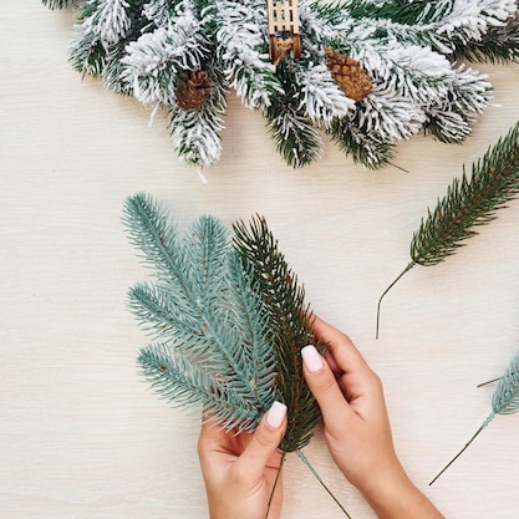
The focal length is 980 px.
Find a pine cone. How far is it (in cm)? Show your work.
Location: (349, 75)
Edge pixels: (326, 47), (366, 96)
Apparent span = √((366 - 326)² + (96 - 47)²) = 63 px
Physical span ≈ 4.6 cm
Distance = focal length · physical span / apparent span = 980 · 4.6 / 63 = 71.6 cm
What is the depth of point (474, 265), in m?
0.80
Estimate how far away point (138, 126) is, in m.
0.79
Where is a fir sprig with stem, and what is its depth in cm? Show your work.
Location: (223, 322)
Edge pixels: (143, 193), (347, 514)
Apparent span = √((347 - 143)² + (514 - 193)²) = 380 px
Physical span ≈ 27.5 cm
Distance = focal length · physical span / apparent span = 980 · 27.5 / 380 = 70.9 cm
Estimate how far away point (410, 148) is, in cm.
79.6
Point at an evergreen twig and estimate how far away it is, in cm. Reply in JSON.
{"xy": [493, 183], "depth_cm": 73.0}
